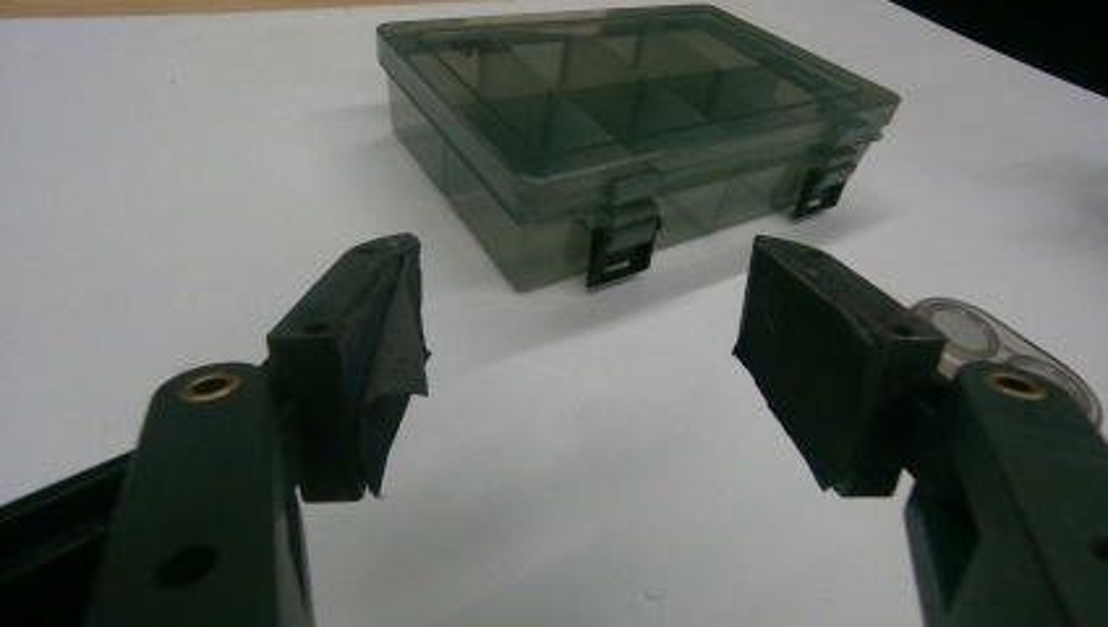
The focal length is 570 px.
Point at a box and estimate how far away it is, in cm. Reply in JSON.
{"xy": [612, 147], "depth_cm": 19.1}
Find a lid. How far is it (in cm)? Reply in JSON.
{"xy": [570, 118], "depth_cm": 21.0}
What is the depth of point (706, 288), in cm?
22.2
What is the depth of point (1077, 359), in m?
0.227
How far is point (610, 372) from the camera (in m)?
0.185
